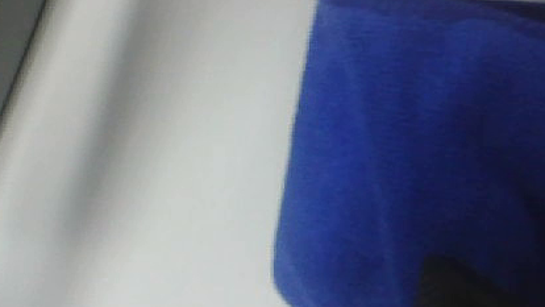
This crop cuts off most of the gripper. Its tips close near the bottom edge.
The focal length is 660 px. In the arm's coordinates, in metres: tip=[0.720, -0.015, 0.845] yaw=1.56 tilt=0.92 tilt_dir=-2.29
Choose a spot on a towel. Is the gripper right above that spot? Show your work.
Towel: pixel (456, 142)
Going straight down, the gripper lands at: (319, 295)
Gap right in the picture ≈ 0.034 m
Gap up in the picture ≈ 0.031 m
Picture right, in the arm's axes = (cos(yaw), sin(yaw)) = (cos(1.56), sin(1.56)) = (0.011, 1.000)
Picture up, in the arm's axes = (-sin(yaw), cos(yaw)) = (-1.000, 0.011)
Move = gap right × picture right + gap up × picture up = 0.034 × (0.011, 1.000) + 0.031 × (-1.000, 0.011) = (-0.031, 0.034) m
New position = tip + move = (0.720, -0.015) + (-0.031, 0.034) = (0.689, 0.019) m
Distance to move = √((-0.031)² + 0.034²) = 0.046 m
Lined up (within 0.02 m)? 0.046 ≥ 0.02, so no
